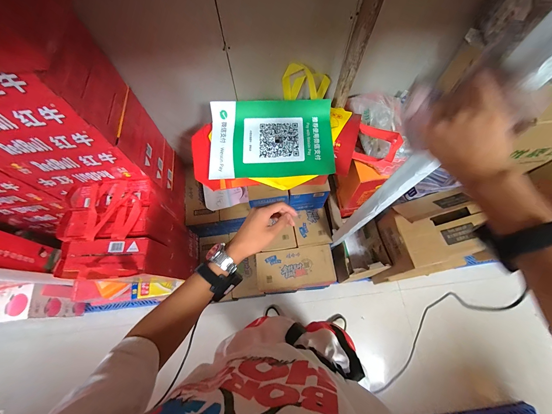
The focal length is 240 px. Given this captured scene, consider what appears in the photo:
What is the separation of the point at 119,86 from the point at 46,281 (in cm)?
94.7

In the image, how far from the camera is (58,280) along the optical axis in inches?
45.78

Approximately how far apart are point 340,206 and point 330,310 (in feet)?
2.724

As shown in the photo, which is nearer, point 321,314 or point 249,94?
point 249,94

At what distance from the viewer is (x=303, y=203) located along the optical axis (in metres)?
1.166

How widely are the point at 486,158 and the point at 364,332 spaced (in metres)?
1.564

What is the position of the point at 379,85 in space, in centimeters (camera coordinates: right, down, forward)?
(44.0, -51.7, 103.6)

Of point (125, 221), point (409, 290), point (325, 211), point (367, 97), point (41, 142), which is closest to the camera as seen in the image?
point (41, 142)

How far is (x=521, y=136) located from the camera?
74.2cm

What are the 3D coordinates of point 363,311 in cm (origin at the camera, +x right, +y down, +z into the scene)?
(56.5, 67.8, 158.3)

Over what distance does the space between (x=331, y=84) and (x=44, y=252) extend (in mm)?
1478

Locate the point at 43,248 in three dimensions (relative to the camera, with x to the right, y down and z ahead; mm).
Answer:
(-1074, 190, 1127)

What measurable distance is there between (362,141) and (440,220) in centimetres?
44.7

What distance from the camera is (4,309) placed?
110.9 cm

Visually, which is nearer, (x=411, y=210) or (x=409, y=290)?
(x=411, y=210)

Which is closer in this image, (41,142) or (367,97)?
(41,142)

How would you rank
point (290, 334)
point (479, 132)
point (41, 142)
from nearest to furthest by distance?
point (479, 132) → point (290, 334) → point (41, 142)

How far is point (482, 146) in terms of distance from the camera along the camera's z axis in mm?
314

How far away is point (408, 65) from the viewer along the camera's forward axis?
3.161ft

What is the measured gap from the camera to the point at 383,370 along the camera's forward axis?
146.3 centimetres

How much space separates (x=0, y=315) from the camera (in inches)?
43.94

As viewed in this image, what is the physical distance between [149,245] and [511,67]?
92.8 centimetres

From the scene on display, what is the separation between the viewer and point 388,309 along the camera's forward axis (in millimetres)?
1565
